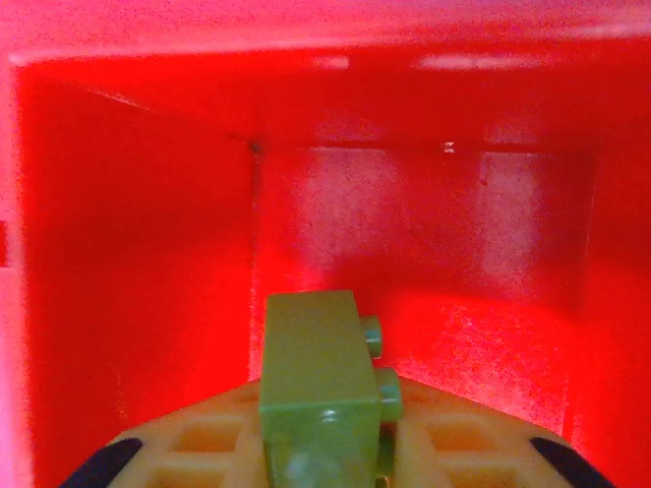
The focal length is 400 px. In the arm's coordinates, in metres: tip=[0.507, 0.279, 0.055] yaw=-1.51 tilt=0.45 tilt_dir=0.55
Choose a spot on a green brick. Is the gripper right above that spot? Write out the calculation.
Green brick: at (315, 386)
Going straight down, the gripper lands at: (332, 395)
Offset right in the picture ≈ 0.002 m
Offset up in the picture ≈ 0.012 m
Picture right, in the arm's axes = (cos(yaw), sin(yaw)) = (cos(-1.51), sin(-1.51)) = (0.061, -0.998)
Picture up, in the arm's axes = (-sin(yaw), cos(yaw)) = (0.998, 0.061)
Move = offset right × picture right + offset up × picture up = 0.002 × (0.061, -0.998) + 0.012 × (0.998, 0.061) = (0.012, -0.001) m
Target = tip + move = (0.507, 0.279) + (0.012, -0.001) = (0.519, 0.278) m
Distance to move = √(0.012² + (-0.001)²) = 0.012 m
Lined up (within 0.02 m)? 0.012 < 0.02, so yes
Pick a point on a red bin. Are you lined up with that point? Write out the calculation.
Red bin: at (132, 254)
Going straight down, the gripper lands at: (332, 395)
Offset right in the picture ≈ -0.036 m
Offset up in the picture ≈ 0.035 m
Picture right, in the arm's axes = (cos(yaw), sin(yaw)) = (cos(-1.51), sin(-1.51)) = (0.061, -0.998)
Picture up, in the arm's axes = (-sin(yaw), cos(yaw)) = (0.998, 0.061)
Move = offset right × picture right + offset up × picture up = -0.036 × (0.061, -0.998) + 0.035 × (0.998, 0.061) = (0.033, 0.038) m
Target = tip + move = (0.507, 0.279) + (0.033, 0.038) = (0.540, 0.317) m
Distance to move = √(0.033² + 0.038²) = 0.050 m
Lined up (within 0.02 m)? 0.050 ≥ 0.02, so no
